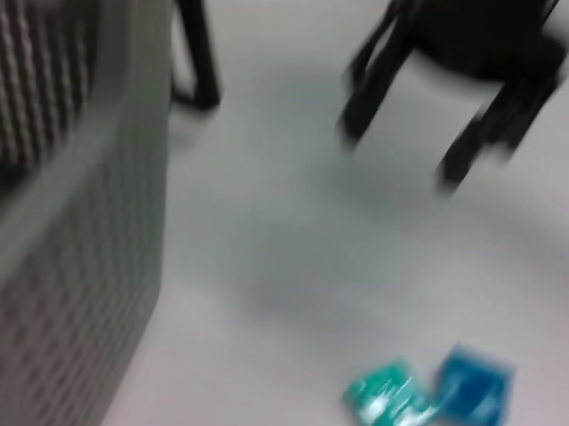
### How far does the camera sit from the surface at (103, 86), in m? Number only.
0.17

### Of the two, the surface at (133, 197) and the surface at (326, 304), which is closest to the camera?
surface at (133, 197)

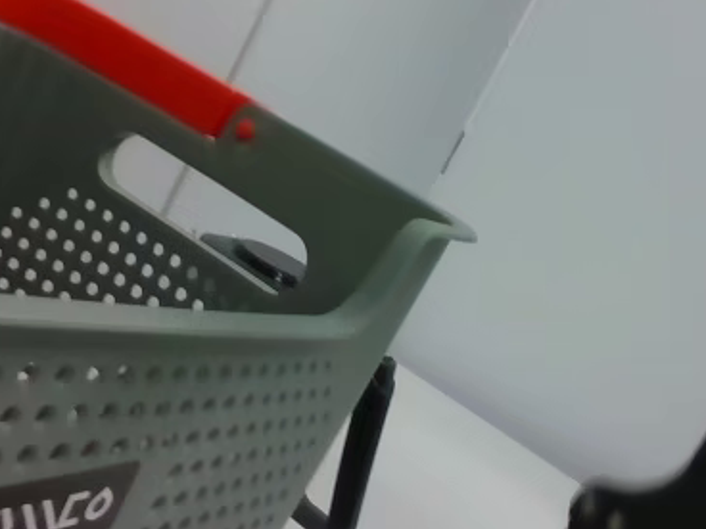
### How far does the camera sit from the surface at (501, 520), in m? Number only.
0.78

